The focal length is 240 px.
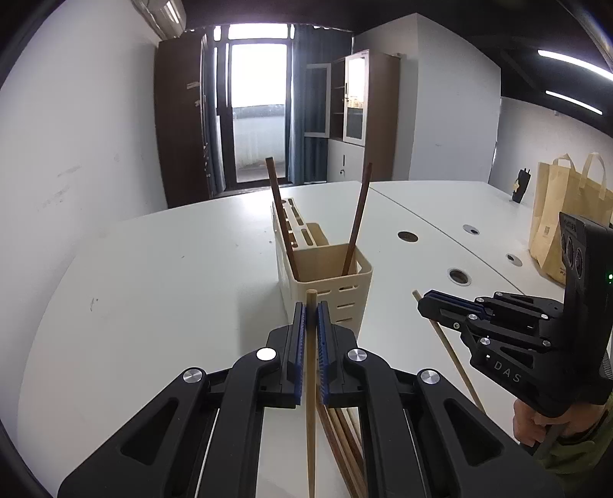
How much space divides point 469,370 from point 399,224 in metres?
0.482

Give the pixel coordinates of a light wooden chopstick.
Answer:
(311,402)

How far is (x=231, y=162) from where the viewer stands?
2.973 m

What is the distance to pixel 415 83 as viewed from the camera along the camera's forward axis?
1680mm

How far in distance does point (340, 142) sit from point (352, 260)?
2.652 metres

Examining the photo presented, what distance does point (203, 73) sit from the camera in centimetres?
158.2

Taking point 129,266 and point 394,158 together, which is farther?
point 394,158

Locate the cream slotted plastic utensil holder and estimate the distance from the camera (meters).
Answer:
[337, 284], 0.206 meters

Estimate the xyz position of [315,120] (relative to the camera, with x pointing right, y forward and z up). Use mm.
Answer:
(63, 2755, 1736)

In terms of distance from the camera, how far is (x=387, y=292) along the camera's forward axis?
16.73 inches

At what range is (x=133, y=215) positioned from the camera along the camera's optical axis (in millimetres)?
1152

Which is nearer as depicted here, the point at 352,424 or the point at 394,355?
the point at 352,424

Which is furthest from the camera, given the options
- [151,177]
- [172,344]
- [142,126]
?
[151,177]

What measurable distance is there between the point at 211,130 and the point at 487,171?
3790 mm

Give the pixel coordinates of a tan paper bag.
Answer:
(547, 220)

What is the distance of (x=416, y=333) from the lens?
34.1 centimetres

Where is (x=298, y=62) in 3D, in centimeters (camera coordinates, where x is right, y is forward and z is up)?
(-16.1, 228.7, 245.1)

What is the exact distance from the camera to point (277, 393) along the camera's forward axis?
0.062 metres

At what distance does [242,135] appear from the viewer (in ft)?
9.389

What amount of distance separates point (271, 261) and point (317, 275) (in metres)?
0.263
